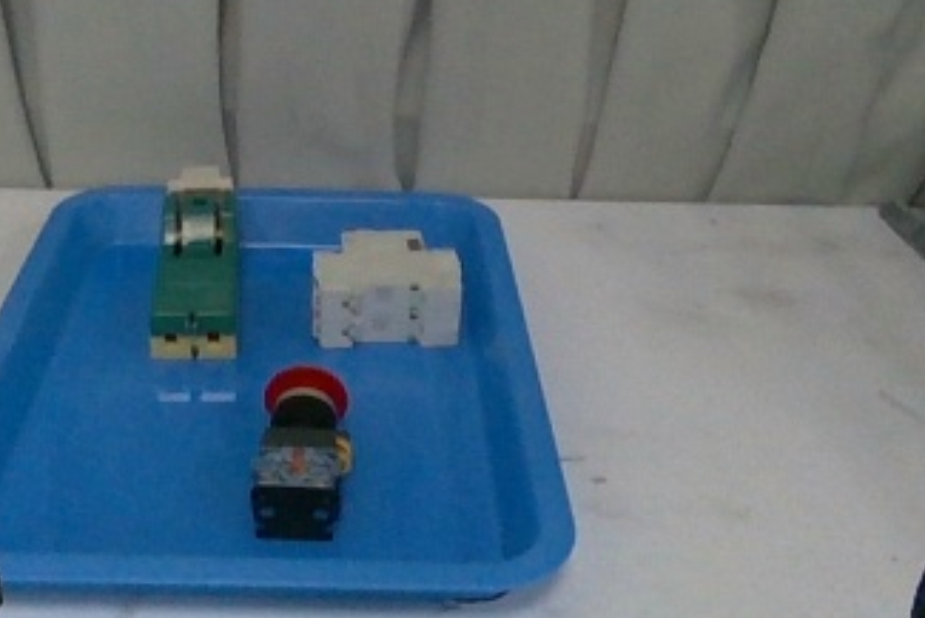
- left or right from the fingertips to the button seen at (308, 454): left
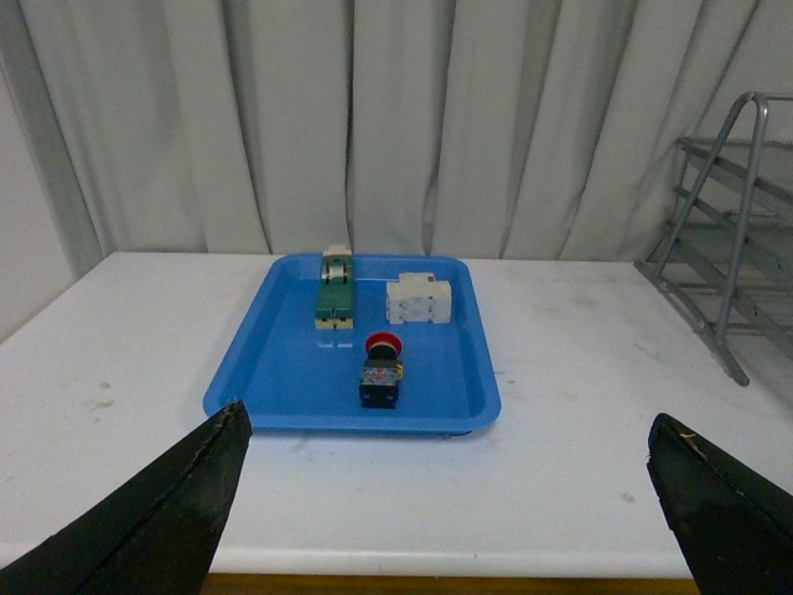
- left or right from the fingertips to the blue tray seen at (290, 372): left
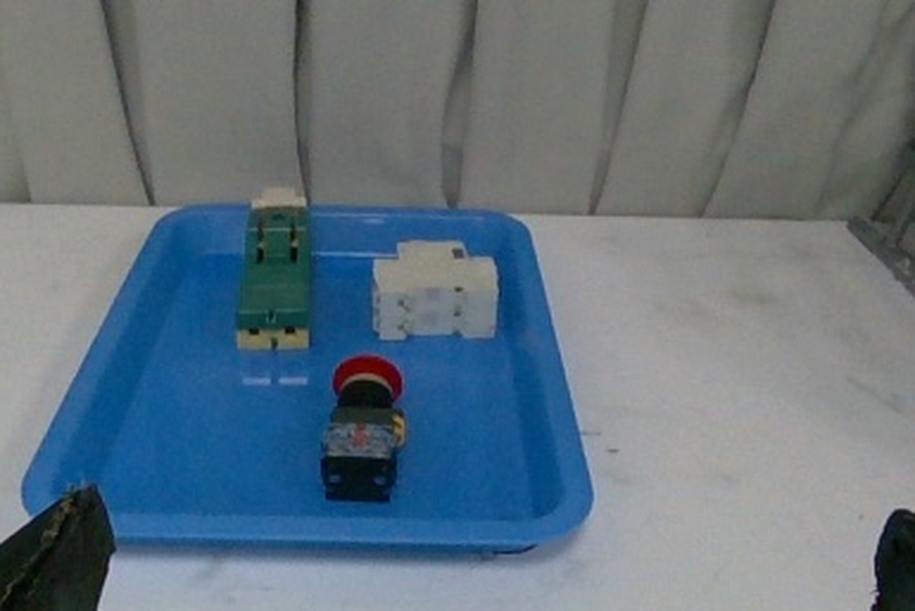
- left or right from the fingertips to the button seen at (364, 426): left
